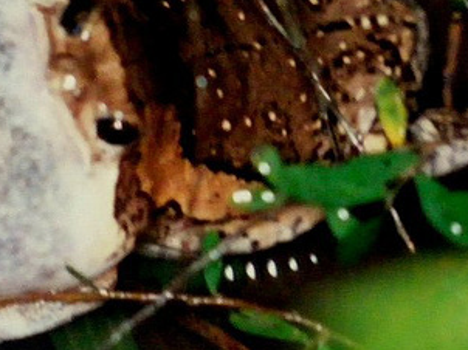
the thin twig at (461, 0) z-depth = 248 mm
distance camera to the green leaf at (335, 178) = 205 mm
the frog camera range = 212 mm
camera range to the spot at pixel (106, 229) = 217 mm
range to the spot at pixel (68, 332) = 243 mm
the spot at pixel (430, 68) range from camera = 254 mm
